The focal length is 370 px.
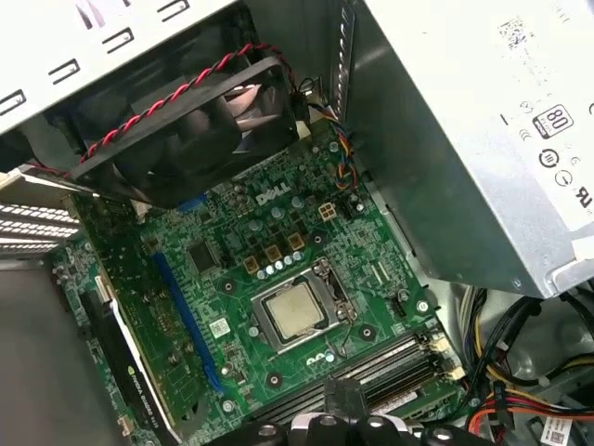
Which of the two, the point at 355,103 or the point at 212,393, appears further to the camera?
the point at 212,393

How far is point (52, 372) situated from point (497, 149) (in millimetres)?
289

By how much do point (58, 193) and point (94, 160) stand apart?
0.09 m

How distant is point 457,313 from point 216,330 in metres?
0.18

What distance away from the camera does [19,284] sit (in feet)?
0.83

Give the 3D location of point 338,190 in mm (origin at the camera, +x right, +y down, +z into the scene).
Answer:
(30, -27, 273)

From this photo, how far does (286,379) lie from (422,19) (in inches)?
9.21

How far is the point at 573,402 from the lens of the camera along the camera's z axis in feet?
0.79

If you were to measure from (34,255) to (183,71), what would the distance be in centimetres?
22.4

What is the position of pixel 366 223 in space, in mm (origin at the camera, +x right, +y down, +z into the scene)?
(50, -3, 270)

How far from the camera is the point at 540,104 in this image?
4.98 inches

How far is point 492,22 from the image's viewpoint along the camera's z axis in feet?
0.42

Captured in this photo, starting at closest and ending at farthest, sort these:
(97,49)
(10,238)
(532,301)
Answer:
(97,49) → (10,238) → (532,301)

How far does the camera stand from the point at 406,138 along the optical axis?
0.565ft

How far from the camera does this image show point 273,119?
0.20 metres

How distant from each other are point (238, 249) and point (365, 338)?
11.2cm

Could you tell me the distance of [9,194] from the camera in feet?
0.60

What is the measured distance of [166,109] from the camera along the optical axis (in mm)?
132

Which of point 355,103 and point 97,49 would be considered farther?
point 355,103

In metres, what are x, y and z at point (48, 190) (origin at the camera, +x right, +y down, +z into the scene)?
(-0.137, -0.020, 0.200)

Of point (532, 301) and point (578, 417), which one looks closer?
point (578, 417)

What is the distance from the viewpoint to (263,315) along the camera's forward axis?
0.27m

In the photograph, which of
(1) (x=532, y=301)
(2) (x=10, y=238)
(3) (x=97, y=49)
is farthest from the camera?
(1) (x=532, y=301)
